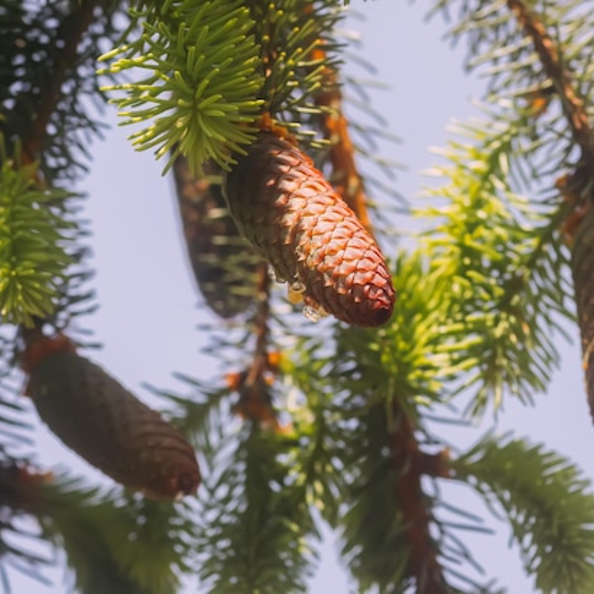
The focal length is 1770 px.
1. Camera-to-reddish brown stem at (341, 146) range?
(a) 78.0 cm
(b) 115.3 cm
(a)
